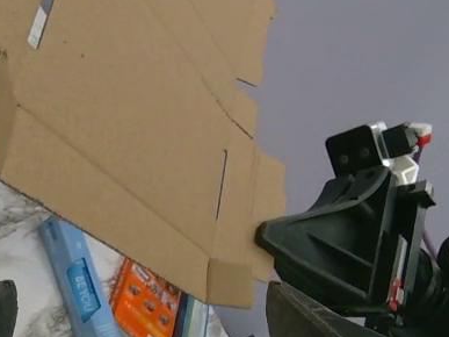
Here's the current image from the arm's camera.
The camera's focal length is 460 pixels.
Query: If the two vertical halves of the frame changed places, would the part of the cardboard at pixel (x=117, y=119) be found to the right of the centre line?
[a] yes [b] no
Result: [a] yes
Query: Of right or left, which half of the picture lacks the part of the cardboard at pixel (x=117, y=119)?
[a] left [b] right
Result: [b] right
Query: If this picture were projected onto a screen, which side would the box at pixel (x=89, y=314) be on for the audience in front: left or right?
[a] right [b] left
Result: [b] left
